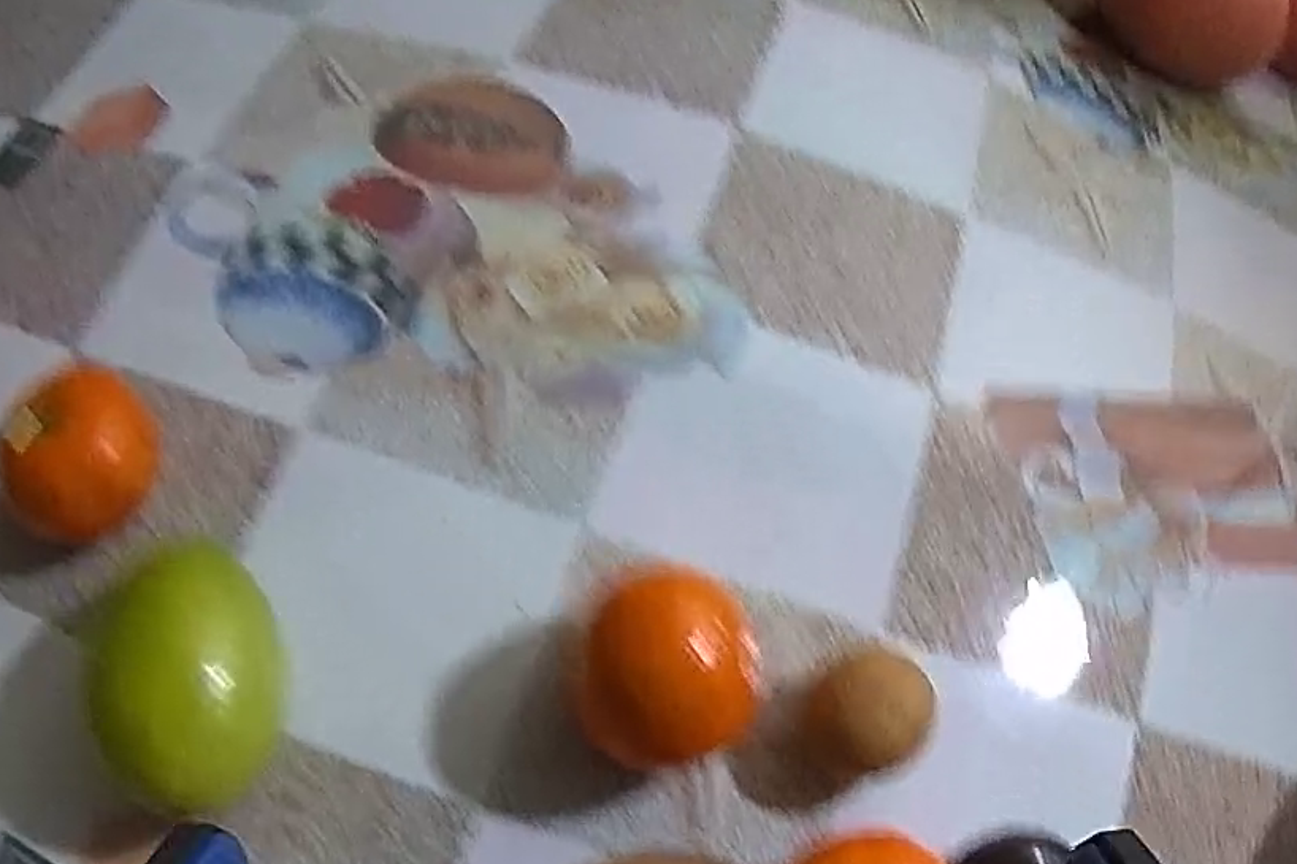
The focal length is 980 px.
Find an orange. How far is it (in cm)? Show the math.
Location: (669, 663)
Endpoints: (633, 571), (690, 759)
Size in pixels = sqrt((690 - 633)^2 + (759 - 571)^2) = 196 px
Real size: about 3.4 cm
Distance = focal length * real size / size in pixels = 980 * 3.4 / 196 = 17.0 cm
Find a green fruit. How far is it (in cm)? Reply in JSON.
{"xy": [184, 663], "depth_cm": 15.0}
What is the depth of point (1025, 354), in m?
0.233
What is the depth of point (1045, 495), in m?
0.219
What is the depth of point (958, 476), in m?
0.218
